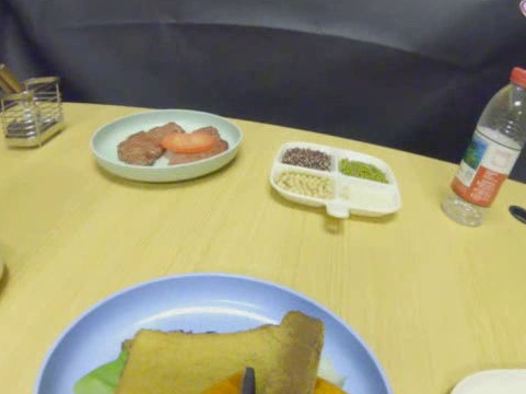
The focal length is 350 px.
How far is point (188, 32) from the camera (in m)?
0.579
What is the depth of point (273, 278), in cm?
29.0
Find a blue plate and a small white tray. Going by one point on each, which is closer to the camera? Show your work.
Blue plate: at (200, 303), depth ~ 23.3 cm
Small white tray: at (371, 199), depth ~ 41.5 cm
Depths: 23.3 < 41.5
Answer: blue plate
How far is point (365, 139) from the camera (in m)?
0.717
